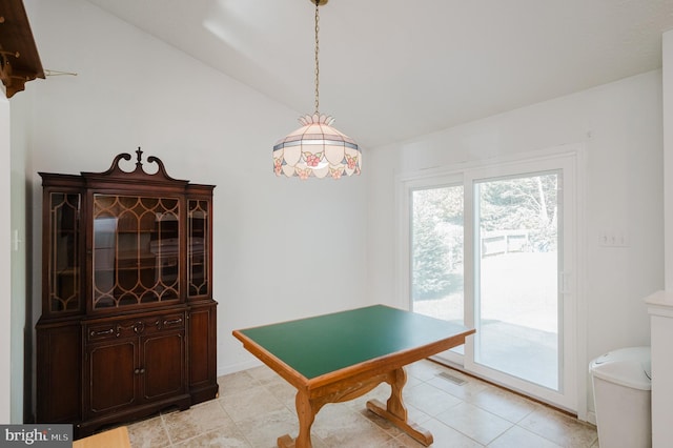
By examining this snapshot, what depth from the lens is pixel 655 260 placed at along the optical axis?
224cm

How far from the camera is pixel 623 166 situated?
7.79ft

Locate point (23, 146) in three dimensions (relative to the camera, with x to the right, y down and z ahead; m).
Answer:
(-2.14, -0.53, 2.23)

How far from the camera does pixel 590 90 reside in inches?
98.9

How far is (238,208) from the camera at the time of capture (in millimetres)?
3518

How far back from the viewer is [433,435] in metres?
2.36

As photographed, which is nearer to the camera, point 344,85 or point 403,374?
point 403,374

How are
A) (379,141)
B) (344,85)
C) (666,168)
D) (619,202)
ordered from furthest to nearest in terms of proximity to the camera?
(379,141) > (344,85) > (619,202) > (666,168)

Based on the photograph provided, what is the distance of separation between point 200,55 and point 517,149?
3.18 m

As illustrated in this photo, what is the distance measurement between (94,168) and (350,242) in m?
2.93

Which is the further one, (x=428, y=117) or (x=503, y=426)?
(x=428, y=117)

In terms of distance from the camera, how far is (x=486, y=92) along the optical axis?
2822 millimetres

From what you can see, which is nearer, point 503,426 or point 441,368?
point 503,426

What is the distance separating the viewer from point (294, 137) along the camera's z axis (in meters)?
1.78

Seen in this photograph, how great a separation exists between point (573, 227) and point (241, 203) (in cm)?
310

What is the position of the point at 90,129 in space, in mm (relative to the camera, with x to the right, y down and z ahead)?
(-2102, -806, 2783)

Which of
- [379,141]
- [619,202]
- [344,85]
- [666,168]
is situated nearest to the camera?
[666,168]

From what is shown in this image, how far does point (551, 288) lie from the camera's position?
2795 millimetres

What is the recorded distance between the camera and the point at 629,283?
235 cm

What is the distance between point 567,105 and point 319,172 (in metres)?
2.16

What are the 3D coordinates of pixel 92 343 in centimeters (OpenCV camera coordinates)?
(-180, 88, 240)

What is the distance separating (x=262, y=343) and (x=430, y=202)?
103 inches

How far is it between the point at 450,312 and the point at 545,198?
61.6 inches
